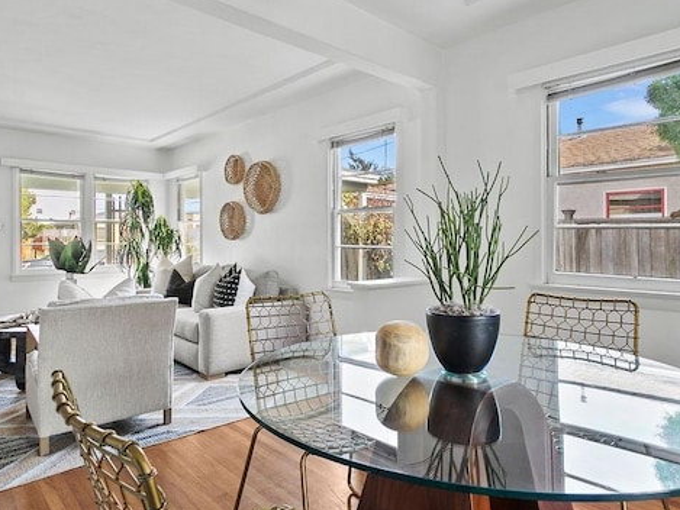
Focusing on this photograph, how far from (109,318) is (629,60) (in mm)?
3011

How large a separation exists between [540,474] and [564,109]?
2.49 meters

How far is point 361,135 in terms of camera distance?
160 inches

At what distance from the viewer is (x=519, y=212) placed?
2.94 metres

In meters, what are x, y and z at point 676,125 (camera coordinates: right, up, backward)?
(1.68, 0.65, -2.37)

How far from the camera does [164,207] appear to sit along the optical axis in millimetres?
6764

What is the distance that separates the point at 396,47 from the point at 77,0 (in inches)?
74.7

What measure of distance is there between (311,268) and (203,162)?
8.12ft

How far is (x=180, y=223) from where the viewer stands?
6.57m

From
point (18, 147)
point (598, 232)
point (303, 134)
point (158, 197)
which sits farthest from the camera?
point (158, 197)

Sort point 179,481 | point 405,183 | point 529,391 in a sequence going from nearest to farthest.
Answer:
1. point 529,391
2. point 179,481
3. point 405,183

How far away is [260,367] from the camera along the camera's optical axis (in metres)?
1.68

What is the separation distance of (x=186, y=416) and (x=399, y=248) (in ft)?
6.37

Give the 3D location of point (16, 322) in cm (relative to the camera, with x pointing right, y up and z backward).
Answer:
(-240, -50, -347)

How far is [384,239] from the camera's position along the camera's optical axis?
12.9ft

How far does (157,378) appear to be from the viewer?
9.08 ft

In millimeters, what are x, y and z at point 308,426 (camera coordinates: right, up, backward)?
(-76, -407, -1128)

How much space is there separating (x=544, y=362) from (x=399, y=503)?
30.0 inches

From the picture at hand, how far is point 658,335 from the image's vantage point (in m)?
2.42

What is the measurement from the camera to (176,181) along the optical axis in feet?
21.9

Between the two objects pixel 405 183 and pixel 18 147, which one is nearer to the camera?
pixel 405 183

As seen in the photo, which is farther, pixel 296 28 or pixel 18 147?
pixel 18 147

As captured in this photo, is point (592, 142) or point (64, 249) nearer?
point (592, 142)
